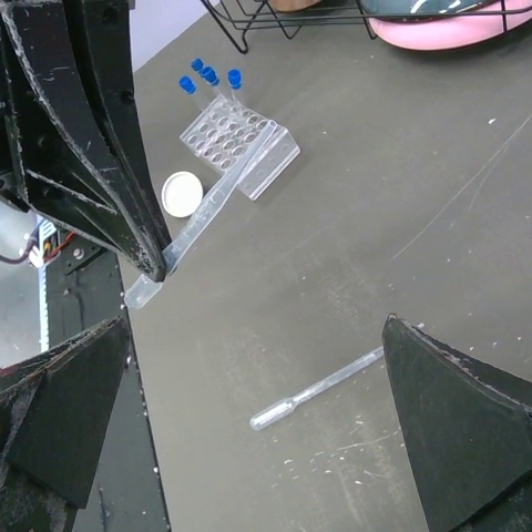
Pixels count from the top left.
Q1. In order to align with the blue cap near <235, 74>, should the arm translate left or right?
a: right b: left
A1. b

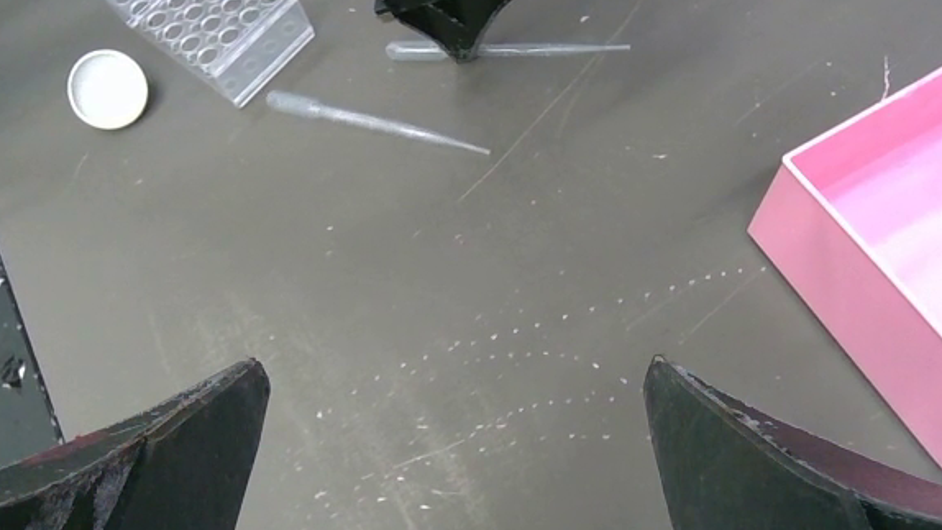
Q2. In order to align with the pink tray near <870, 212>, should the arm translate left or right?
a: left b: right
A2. b

